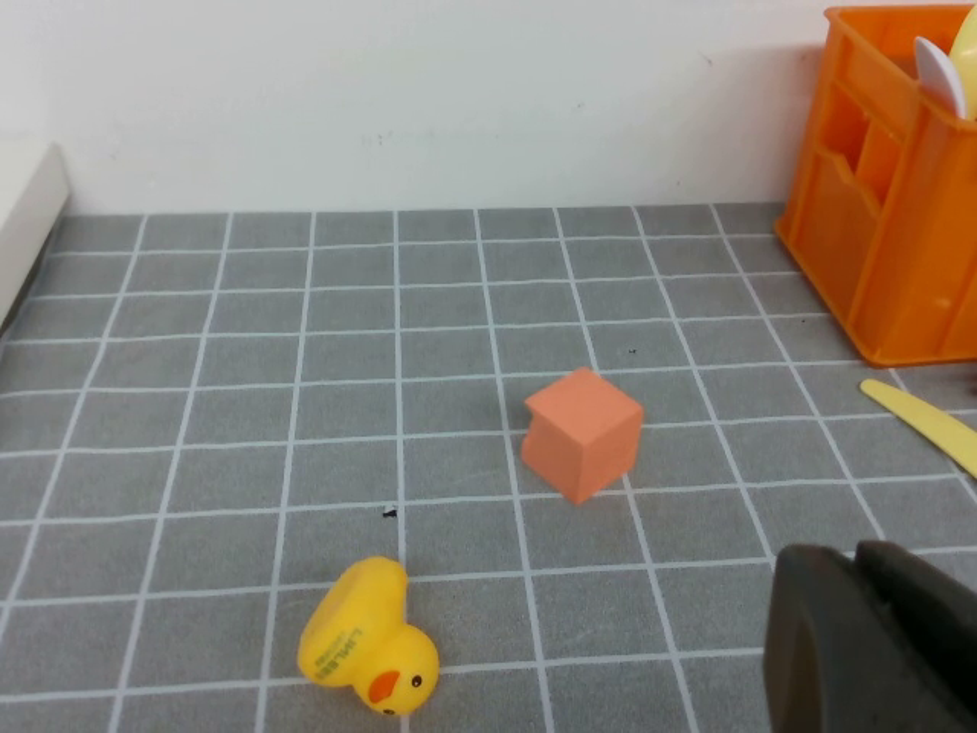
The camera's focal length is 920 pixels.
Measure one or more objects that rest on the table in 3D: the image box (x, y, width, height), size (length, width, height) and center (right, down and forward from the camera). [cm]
yellow rubber duck: [298, 557, 142, 158], [4.4, 4.1, 4.0], [-3.9, 9.5, 32.1] cm
orange cube: [521, 368, 122, 136], [3.8, 3.7, 3.7], [4.0, 3.3, 40.2] cm

